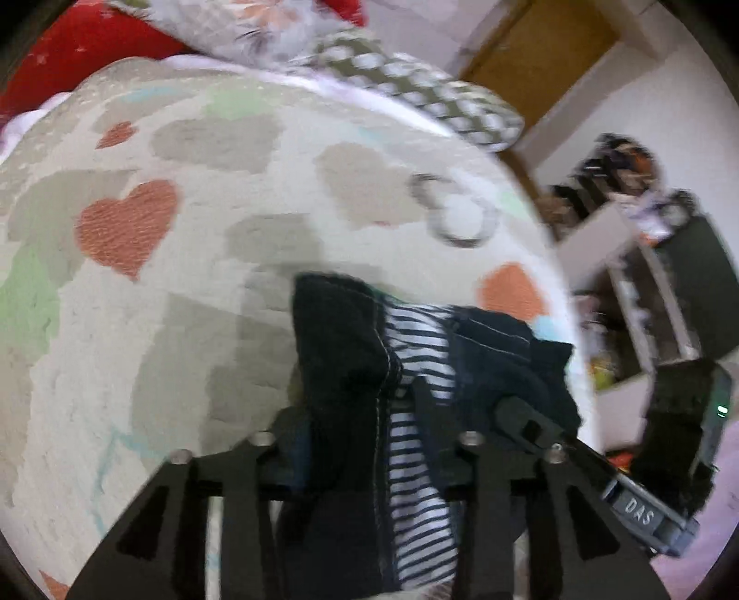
Prompt: please estimate depth for point <225, 224>
Response: 0.172 m.

Prompt: camera to point <154, 238> distance pls
Response: 0.145 m.

Prompt: distance from camera to point <466, 178>?
Response: 0.351 m.

